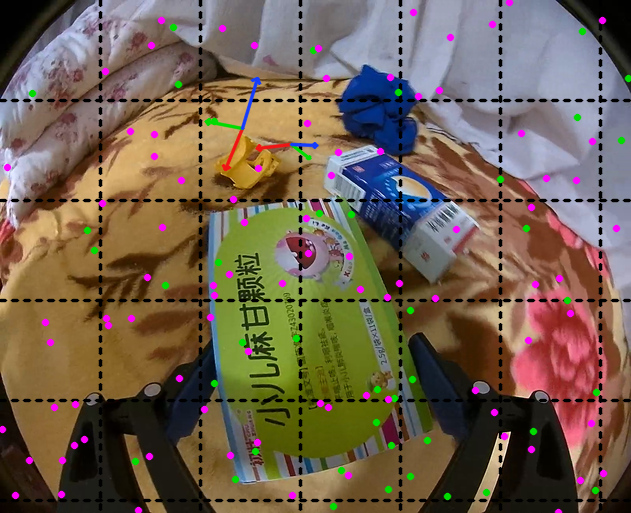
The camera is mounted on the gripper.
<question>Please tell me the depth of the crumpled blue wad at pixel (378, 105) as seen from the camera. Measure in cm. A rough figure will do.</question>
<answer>19 cm</answer>
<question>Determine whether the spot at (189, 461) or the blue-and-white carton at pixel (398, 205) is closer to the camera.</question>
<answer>the spot at (189, 461)</answer>
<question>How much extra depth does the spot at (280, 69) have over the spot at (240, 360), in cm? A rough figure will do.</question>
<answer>24 cm</answer>
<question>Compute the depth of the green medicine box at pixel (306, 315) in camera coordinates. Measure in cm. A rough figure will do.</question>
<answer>10 cm</answer>
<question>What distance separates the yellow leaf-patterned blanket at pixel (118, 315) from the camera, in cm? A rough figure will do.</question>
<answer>13 cm</answer>
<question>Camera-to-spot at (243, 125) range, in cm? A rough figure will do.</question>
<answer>25 cm</answer>
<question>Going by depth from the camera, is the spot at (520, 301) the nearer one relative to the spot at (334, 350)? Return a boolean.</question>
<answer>false</answer>
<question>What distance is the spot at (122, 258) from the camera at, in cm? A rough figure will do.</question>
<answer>15 cm</answer>
